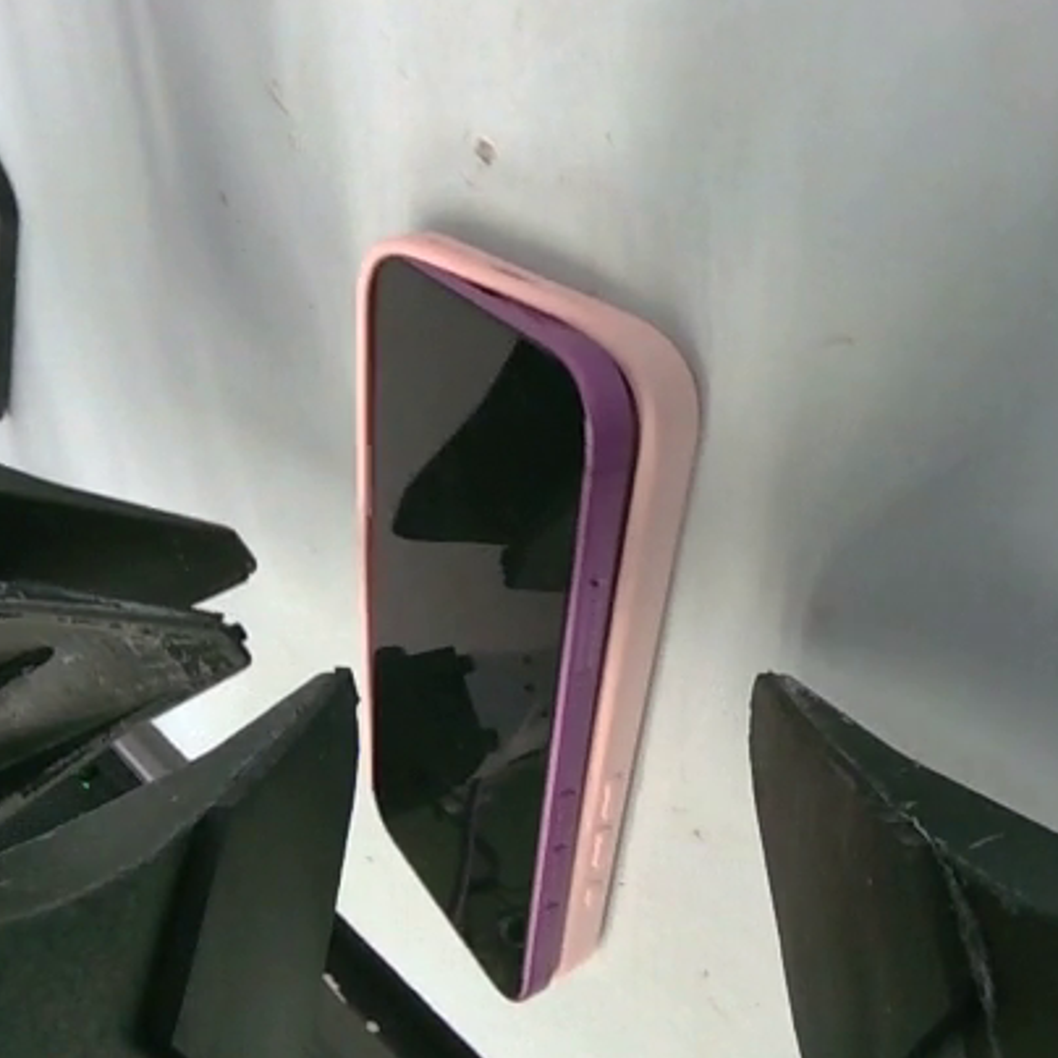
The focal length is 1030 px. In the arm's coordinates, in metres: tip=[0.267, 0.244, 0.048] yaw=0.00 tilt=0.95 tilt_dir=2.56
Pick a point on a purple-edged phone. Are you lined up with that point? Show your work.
Purple-edged phone: at (501, 420)
Going straight down, the gripper lands at: (698, 628)
Offset right in the image ~ -0.028 m
Offset up in the image ~ 0.032 m
Image right, in the arm's axes = (cos(yaw), sin(yaw)) = (cos(0.00), sin(0.00)) = (1.000, 0.000)
Image up, in the arm's axes = (-sin(yaw), cos(yaw)) = (0.000, 1.000)
Move = offset right * image right + offset up * image up = -0.028 * (1.000, 0.000) + 0.032 * (0.000, 1.000) = (-0.028, 0.032) m
Goal = tip + move = (0.267, 0.244) + (-0.028, 0.032) = (0.239, 0.276) m
Distance to move = sqrt((-0.028)**2 + 0.032**2) = 0.043 m
Lined up (within 0.02 m)? 0.043 >= 0.02, so no
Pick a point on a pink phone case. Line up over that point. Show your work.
Pink phone case: at (658, 373)
Going straight down, the gripper lands at: (698, 628)
Offset right in the image ~ -0.004 m
Offset up in the image ~ 0.042 m
Image right, in the arm's axes = (cos(yaw), sin(yaw)) = (cos(0.00), sin(0.00)) = (1.000, 0.000)
Image up, in the arm's axes = (-sin(yaw), cos(yaw)) = (0.000, 1.000)
Move = offset right * image right + offset up * image up = -0.004 * (1.000, 0.000) + 0.042 * (0.000, 1.000) = (-0.004, 0.042) m
Goal = tip + move = (0.267, 0.244) + (-0.004, 0.042) = (0.263, 0.286) m
Distance to move = sqrt((-0.004)**2 + 0.042**2) = 0.042 m
Lined up to begin with (within 0.02 m)? 0.042 >= 0.02, so no
